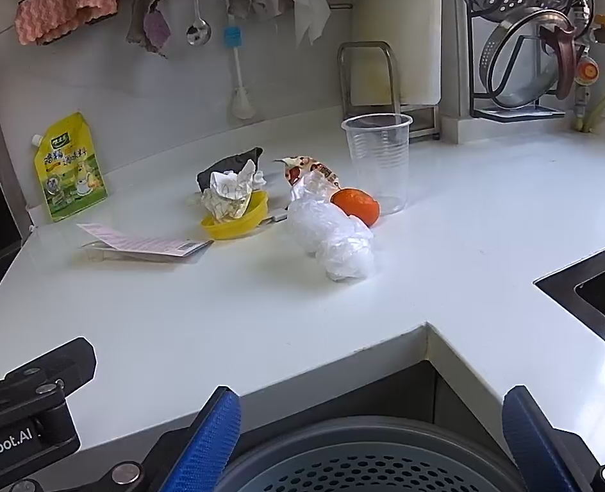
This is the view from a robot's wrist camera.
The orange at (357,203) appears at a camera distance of 36.2 cm.
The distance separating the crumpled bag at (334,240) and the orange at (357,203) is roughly 7.3 cm.
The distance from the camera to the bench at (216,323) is 29.7 cm.
